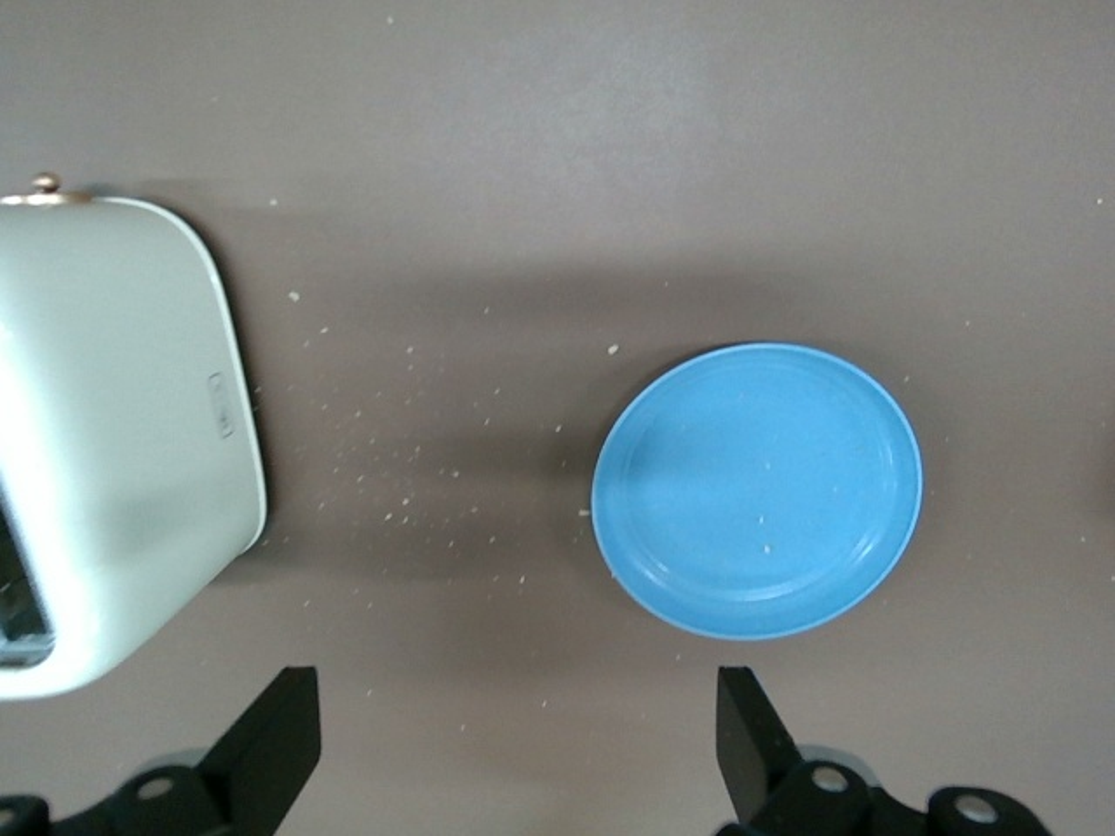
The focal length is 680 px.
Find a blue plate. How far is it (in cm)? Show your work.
Position in the image: (756, 486)
Opposite edges: (593, 491), (920, 491)
Size in pixels = 920 - 593 = 327 px
Actual size: about 19.8 cm
Distance = focal length * actual size / size in pixels = 680 * 19.8 / 327 = 41.2 cm
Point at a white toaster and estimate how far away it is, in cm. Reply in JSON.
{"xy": [133, 495], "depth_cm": 31.8}
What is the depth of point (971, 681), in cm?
47.4
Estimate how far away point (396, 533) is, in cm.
46.1
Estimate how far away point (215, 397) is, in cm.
38.4
